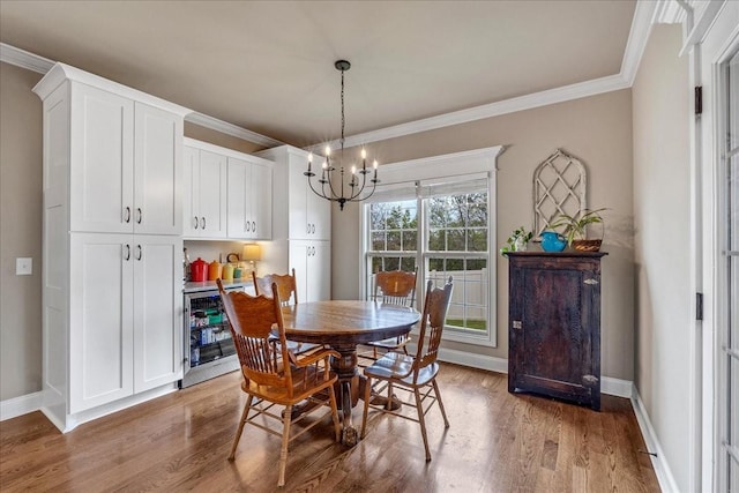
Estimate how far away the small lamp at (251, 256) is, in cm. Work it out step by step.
Opposite edges: (254, 243), (254, 272)
True size ≈ 36.2 cm
Size in pixels = 272 − 243 = 29 px
Focal length ≈ 360 px
Distance = focal length × true size / size in pixels = 360 × 36.2 / 29 = 449.4 cm
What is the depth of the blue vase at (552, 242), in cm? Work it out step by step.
Opposite edges: (540, 242), (566, 242)
True size ≈ 21.4 cm
Size in pixels = 566 − 540 = 26 px
Distance = focal length × true size / size in pixels = 360 × 21.4 / 26 = 296.3 cm
